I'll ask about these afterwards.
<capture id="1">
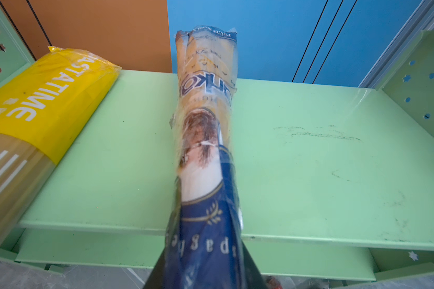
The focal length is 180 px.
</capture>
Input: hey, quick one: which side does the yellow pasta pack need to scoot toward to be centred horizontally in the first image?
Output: Right
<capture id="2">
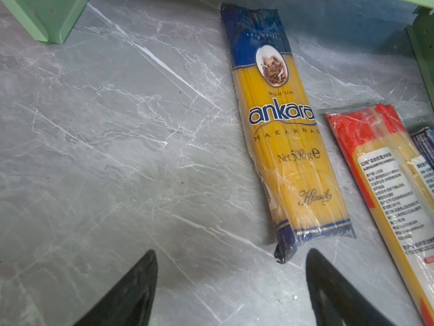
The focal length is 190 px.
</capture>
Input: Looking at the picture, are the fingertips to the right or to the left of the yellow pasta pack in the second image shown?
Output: Left
